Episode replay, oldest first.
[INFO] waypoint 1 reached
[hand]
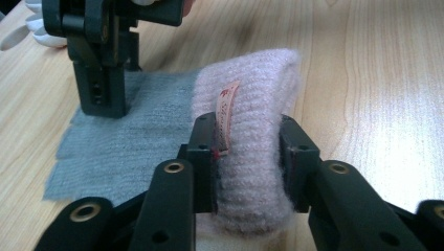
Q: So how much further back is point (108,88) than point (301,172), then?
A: by 5.1 centimetres
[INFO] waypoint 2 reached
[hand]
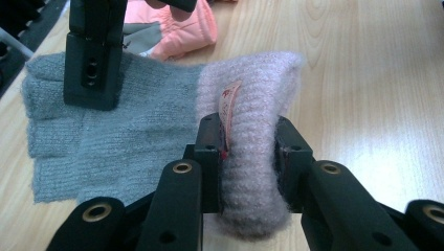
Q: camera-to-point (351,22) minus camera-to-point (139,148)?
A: Point (351,22) is farther by 14.5 centimetres.
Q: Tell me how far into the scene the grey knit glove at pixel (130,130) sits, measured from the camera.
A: About 12.0 centimetres from the camera.
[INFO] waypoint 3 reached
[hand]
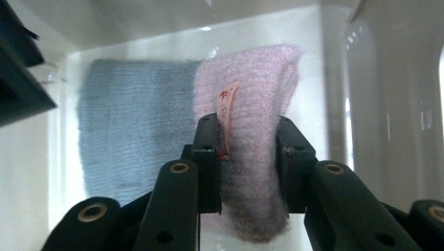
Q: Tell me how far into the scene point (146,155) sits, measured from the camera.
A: It's roughly 12.6 centimetres from the lens.
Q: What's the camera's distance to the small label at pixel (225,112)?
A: Around 9.4 centimetres.
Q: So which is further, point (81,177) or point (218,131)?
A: My answer is point (81,177).
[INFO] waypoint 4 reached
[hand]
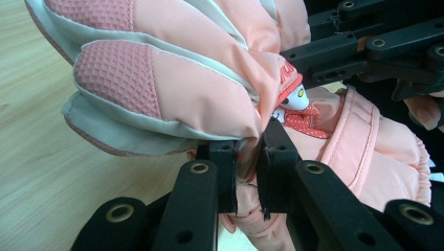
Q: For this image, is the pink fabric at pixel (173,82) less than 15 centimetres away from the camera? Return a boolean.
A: True
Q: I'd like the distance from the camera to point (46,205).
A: Roughly 18.5 centimetres.
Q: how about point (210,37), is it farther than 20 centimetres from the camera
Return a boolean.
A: False
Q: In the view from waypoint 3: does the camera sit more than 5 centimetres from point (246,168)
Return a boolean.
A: True
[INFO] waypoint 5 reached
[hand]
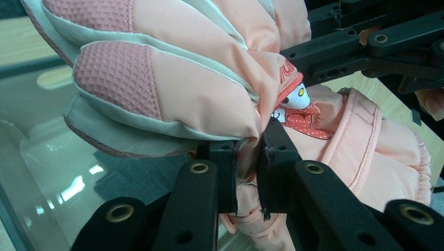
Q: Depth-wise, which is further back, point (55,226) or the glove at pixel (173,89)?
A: Point (55,226) is deeper.
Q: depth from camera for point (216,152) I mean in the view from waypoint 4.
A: Point (216,152) sits about 7.6 centimetres away.
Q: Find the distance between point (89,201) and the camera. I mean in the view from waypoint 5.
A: About 23.2 centimetres.
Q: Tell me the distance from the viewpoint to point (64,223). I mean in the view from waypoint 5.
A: It's 21.5 centimetres away.
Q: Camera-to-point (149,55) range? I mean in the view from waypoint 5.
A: Estimated at 6.7 centimetres.
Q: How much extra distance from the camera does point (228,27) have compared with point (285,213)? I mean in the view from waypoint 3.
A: 6.5 centimetres more distance.
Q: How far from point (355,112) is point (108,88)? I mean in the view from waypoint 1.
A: They're about 13.6 centimetres apart.
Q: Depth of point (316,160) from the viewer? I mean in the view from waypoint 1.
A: Around 7.4 centimetres.
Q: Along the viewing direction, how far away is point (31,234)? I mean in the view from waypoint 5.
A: It's roughly 15.3 centimetres from the lens.
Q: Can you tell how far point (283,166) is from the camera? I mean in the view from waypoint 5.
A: Looks like 7.3 centimetres.
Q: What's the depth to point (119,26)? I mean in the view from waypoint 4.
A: Roughly 6.8 centimetres from the viewpoint.
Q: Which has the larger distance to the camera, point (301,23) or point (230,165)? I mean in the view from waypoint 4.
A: Point (301,23) is further.
